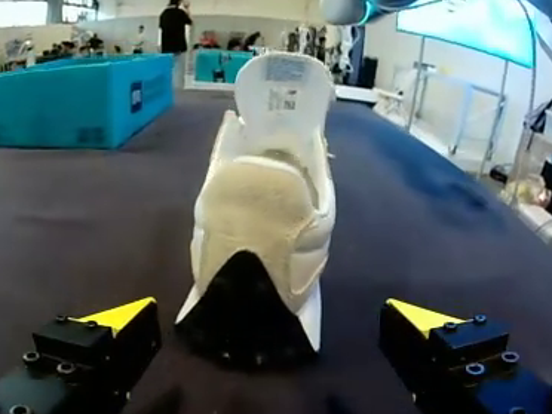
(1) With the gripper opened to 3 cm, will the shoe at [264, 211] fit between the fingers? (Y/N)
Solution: N
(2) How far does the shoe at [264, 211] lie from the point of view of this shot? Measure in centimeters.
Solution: roughly 13.7 cm
